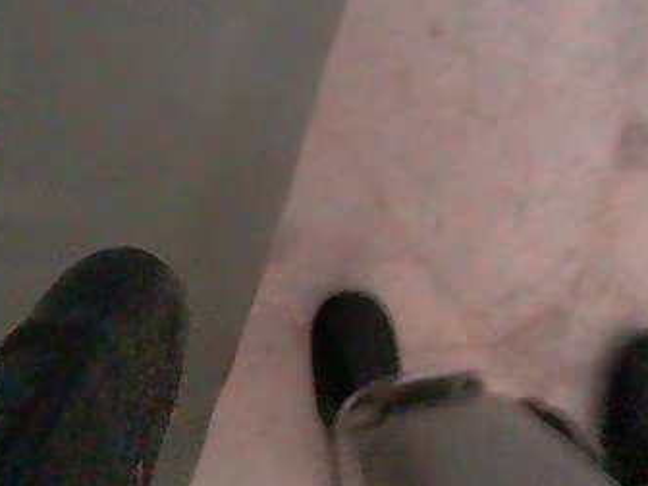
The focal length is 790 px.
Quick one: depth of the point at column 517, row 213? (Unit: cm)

63.2 cm

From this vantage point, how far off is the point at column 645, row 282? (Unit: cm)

63.8 cm

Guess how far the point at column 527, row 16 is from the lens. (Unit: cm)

62.7 cm

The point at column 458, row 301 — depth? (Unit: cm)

63.3 cm

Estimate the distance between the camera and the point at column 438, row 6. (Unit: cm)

62.4 cm

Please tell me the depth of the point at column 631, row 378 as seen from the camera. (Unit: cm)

64.0 cm

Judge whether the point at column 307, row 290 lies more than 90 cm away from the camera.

Nope

